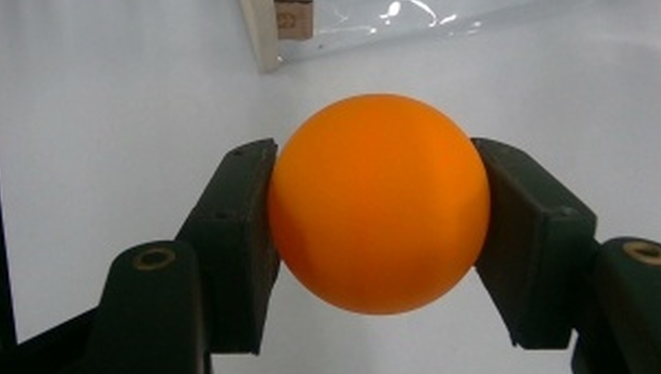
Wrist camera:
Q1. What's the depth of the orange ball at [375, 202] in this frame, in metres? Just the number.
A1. 0.084

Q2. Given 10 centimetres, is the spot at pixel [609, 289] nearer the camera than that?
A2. yes

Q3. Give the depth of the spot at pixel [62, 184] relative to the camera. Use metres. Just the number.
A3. 0.266

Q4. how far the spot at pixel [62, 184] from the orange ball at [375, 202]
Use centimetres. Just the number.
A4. 24.1

